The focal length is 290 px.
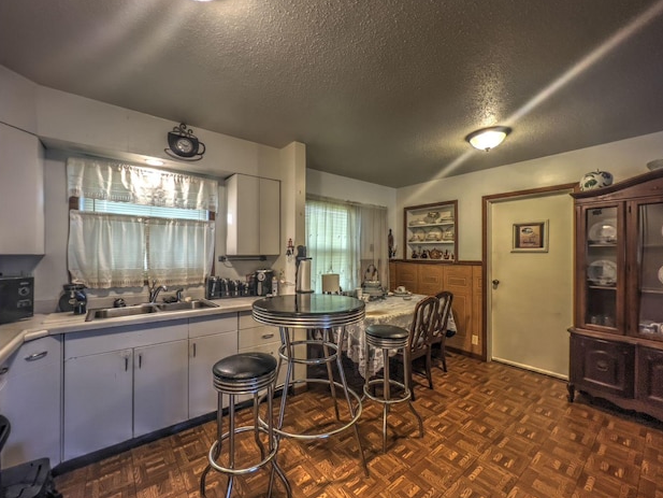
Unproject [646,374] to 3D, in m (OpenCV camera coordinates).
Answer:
(2.39, 0.96, 2.24)

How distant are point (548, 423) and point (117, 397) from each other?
3.10 m

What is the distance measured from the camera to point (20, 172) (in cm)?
177

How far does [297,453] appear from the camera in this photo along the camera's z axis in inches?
73.3

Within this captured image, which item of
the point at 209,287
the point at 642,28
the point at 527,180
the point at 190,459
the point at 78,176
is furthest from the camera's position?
the point at 527,180

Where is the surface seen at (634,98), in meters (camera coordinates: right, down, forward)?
(2.04, -1.02, 2.01)

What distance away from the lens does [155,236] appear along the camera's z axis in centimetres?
250

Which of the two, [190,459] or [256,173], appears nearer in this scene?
[190,459]

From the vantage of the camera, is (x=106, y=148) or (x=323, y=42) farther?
(x=106, y=148)

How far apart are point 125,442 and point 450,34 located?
10.0 feet

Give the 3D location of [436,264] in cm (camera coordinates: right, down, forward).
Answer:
(147, 21, 410)

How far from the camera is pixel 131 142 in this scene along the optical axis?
2.18 meters

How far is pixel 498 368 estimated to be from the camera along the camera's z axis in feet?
11.0

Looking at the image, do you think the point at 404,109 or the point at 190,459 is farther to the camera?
the point at 404,109

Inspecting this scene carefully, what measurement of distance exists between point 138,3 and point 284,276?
223cm

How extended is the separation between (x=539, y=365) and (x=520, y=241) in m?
1.39

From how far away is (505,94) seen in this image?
1965 mm

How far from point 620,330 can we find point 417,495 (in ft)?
7.09

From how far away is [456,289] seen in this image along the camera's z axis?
385cm

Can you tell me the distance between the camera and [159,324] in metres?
2.00

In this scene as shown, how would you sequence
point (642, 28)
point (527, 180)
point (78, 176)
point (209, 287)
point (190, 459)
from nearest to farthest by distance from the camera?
point (642, 28), point (190, 459), point (78, 176), point (209, 287), point (527, 180)

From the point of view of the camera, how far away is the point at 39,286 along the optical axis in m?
2.02

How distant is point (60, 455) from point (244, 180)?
2297 millimetres
